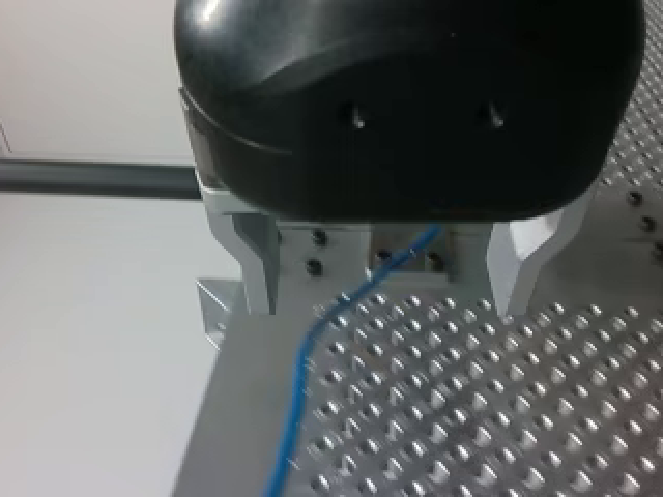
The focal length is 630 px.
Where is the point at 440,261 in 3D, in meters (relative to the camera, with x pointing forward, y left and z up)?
(0.374, -0.065, -0.008)

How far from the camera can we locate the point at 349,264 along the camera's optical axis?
386 millimetres

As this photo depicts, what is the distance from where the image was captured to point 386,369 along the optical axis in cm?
31.7

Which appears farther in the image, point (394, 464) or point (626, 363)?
point (626, 363)

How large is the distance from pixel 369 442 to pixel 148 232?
1.432 meters

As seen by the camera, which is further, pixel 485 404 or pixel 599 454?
pixel 485 404

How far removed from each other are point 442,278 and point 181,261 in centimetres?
123.4

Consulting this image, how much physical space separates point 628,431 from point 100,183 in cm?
43.2

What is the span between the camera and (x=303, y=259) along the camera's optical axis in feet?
1.281

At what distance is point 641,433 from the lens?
28.4 centimetres

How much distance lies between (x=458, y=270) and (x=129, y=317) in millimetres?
1126

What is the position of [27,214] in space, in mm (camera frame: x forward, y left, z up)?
(1679, 798, 89)

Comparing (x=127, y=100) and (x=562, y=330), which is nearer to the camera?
(x=562, y=330)

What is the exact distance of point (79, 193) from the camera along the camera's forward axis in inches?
21.11

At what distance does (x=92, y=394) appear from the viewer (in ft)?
3.942

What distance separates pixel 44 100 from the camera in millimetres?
1749

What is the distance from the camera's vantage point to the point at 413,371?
12.41 inches

